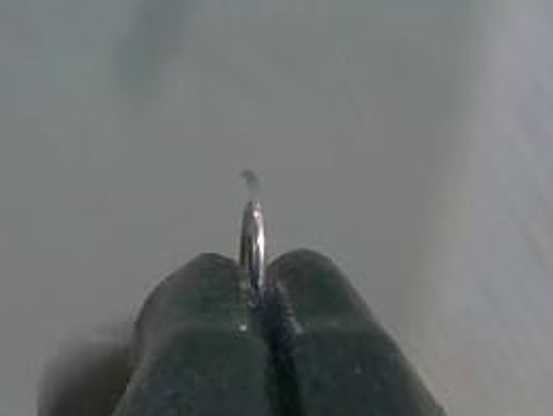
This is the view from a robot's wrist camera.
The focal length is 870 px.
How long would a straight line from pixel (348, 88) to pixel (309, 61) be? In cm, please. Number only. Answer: 1.0
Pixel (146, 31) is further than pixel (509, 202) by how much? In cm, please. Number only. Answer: 3.2
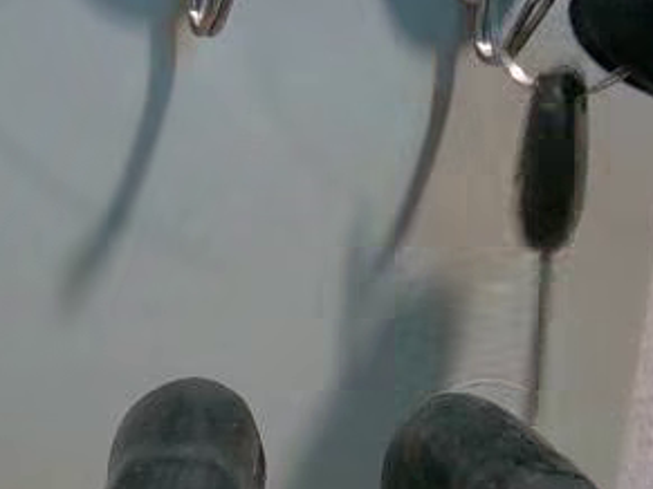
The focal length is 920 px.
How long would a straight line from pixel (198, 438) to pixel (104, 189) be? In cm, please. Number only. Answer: 9.3
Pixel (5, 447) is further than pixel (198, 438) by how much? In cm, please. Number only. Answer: 8.3
